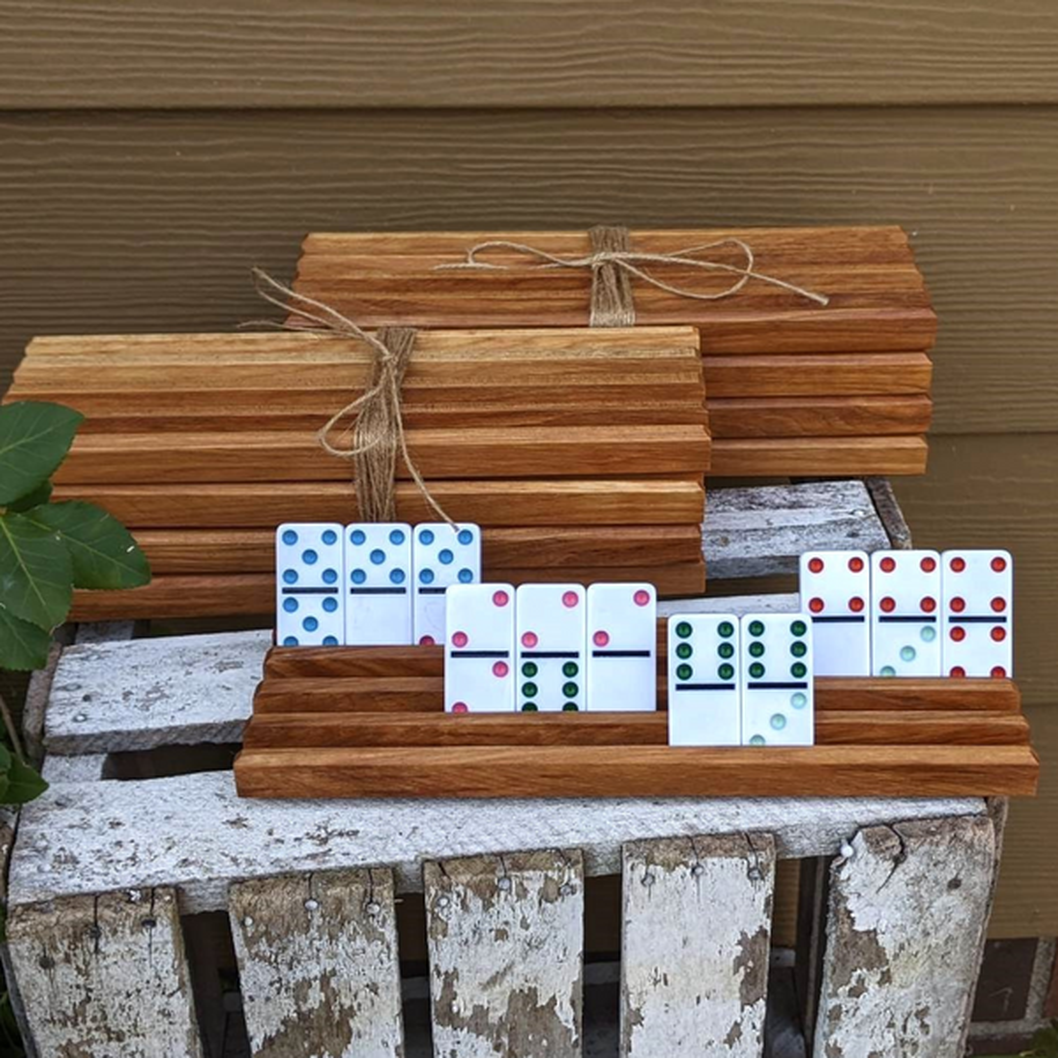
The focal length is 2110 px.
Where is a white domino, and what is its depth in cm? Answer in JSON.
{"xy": [480, 649], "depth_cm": 74.6}
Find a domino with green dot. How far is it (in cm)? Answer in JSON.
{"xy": [776, 679], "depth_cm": 73.8}
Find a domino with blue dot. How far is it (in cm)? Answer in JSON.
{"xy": [309, 584], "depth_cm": 77.3}
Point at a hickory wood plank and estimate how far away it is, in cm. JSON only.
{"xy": [637, 774], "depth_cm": 73.1}
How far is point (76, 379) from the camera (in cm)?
81.5
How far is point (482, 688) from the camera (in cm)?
74.7
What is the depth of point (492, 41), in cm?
92.5
